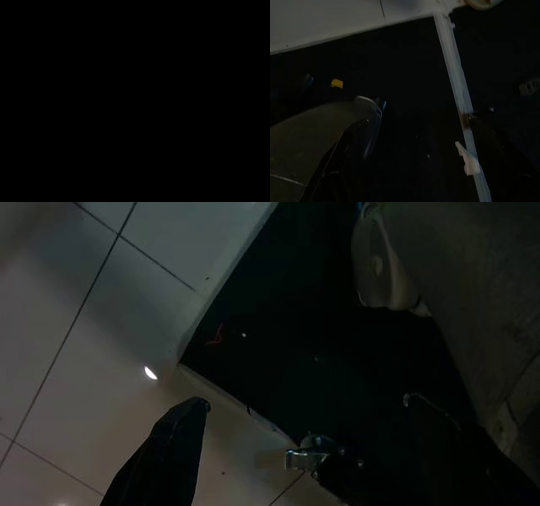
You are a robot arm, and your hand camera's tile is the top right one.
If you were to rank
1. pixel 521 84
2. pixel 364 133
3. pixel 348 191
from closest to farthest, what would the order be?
1. pixel 348 191
2. pixel 364 133
3. pixel 521 84

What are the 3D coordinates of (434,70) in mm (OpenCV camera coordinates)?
(56, -54, 321)

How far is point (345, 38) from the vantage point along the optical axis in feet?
1.11

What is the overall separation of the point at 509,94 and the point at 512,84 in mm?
20

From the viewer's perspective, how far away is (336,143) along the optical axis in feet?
0.26

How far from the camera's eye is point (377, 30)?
0.33m

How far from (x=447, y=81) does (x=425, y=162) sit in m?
0.15

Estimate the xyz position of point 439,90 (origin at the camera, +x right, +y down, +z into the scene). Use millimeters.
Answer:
(65, -15, 319)

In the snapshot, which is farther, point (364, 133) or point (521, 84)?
point (521, 84)

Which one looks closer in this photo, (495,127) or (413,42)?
(495,127)

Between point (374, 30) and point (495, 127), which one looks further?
point (374, 30)

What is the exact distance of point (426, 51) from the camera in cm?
32.4

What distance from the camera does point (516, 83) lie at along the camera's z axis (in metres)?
0.30

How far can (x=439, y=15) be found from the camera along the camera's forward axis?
1.049 ft

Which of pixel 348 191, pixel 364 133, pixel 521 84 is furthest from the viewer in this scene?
pixel 521 84

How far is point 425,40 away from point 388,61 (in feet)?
0.26

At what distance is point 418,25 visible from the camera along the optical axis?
0.32 meters

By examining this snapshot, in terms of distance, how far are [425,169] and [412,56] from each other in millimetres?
213

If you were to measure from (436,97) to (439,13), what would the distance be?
16.0 centimetres

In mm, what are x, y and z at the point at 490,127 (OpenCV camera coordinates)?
(42, 14, 84)

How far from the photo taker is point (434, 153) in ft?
1.02

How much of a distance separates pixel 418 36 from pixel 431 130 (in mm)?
179

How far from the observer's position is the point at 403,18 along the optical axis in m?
0.34
